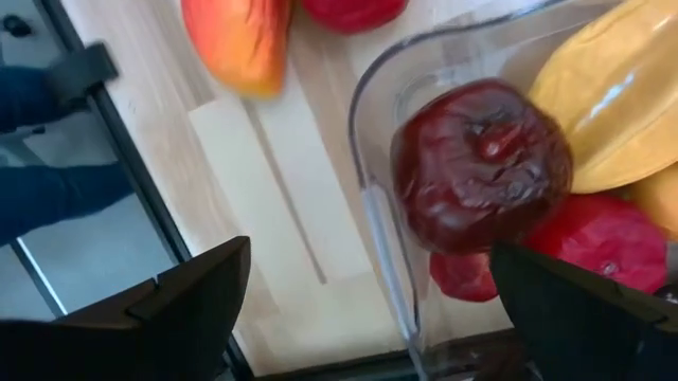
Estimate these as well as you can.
### How far away from the viewer does the dark red apple at pixel (482, 164) sit?
Around 13.0 cm.

### To get the dark red apple at pixel (482, 164) straight ahead of the gripper, up or down in its camera view?
Up.

### How far must the end effector move forward until its tips are level with the yellow fruit at pixel (616, 95)?
Around 5.8 cm.

### On which side, left or right, of the fingers is the yellow fruit at pixel (616, 95)?
Right.

### Is it a move to the right to line the TCP up with the dark red apple at pixel (482, 164)?
Yes.

